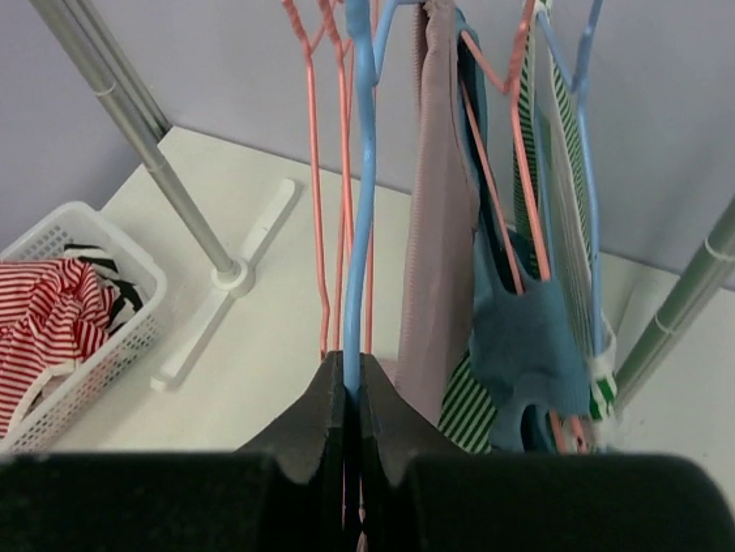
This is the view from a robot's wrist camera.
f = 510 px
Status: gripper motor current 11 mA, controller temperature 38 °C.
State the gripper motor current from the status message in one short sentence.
The gripper motor current is 11 mA.
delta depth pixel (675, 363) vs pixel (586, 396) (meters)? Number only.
0.340
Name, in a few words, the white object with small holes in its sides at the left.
A plastic laundry basket
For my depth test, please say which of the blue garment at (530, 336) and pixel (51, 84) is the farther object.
pixel (51, 84)
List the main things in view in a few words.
Clothes, hangers, a laundry basket, metal poles, gripper
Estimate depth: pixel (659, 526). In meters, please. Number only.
0.030
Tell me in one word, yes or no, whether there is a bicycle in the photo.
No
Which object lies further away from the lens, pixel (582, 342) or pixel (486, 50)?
pixel (486, 50)
